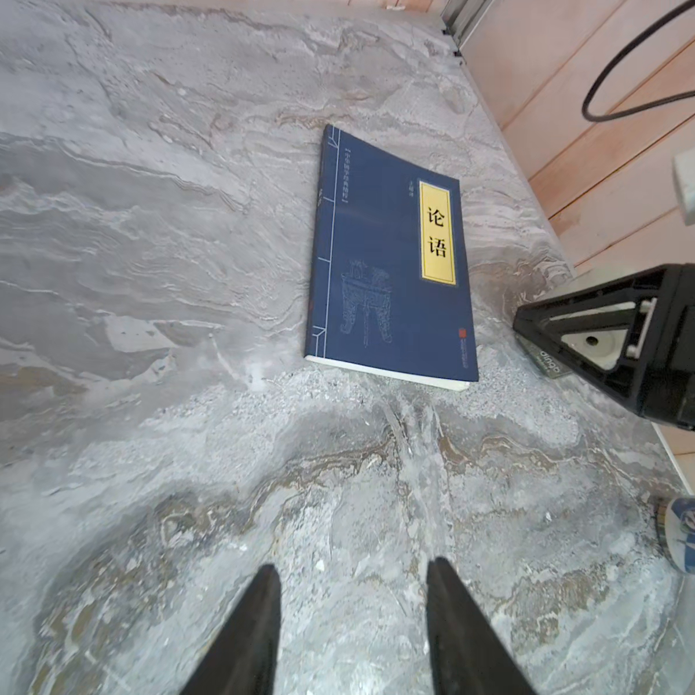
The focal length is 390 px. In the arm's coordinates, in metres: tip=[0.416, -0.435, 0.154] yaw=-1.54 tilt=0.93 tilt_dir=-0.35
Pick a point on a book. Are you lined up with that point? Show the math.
Book: pixel (387, 264)
Where the gripper would land if lowered straight down: (243, 544)
Gap right in the picture ≈ 0.083 m
Gap up in the picture ≈ 0.176 m
Picture right, in the arm's axes = (cos(yaw), sin(yaw)) = (cos(-1.54), sin(-1.54)) = (0.031, -1.000)
Picture up, in the arm's axes = (-sin(yaw), cos(yaw)) = (1.000, 0.031)
Move = gap right × picture right + gap up × picture up = 0.083 × (0.031, -1.000) + 0.176 × (1.000, 0.031) = (0.179, -0.078) m
Goal = tip + move = (0.416, -0.435) + (0.179, -0.078) = (0.595, -0.513) m
Distance to move = √(0.179² + (-0.078)²) = 0.195 m
Lined up (within 0.02 m)? 0.195 ≥ 0.02, so no
